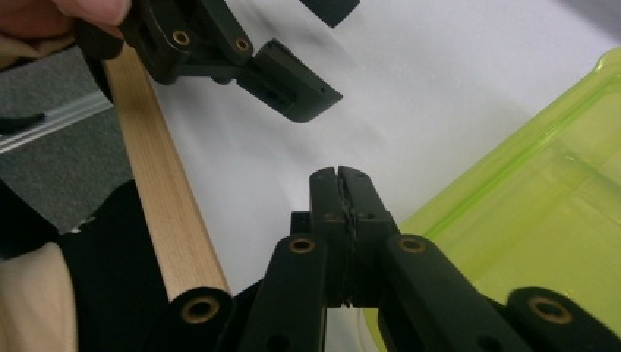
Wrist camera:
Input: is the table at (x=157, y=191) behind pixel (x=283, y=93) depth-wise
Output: Yes.
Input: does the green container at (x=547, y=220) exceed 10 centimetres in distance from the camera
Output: Yes.
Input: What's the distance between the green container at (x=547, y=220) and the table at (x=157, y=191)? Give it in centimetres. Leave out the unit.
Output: 19.1
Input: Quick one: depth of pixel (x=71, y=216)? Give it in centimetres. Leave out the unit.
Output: 88.0
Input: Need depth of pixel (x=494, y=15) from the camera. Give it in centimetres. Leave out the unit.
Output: 20.6
